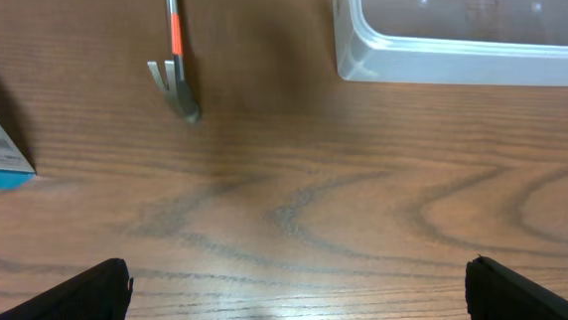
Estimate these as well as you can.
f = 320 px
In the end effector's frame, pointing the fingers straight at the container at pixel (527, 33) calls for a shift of 8.5 inches to the right and 1.8 inches up.
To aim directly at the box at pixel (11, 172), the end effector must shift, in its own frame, down.
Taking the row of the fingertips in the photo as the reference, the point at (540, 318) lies below it.
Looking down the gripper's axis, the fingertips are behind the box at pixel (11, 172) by 4.8 inches.
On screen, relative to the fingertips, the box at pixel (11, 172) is higher.
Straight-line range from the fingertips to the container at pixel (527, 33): 13.6 inches.
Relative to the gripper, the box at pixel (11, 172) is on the left.
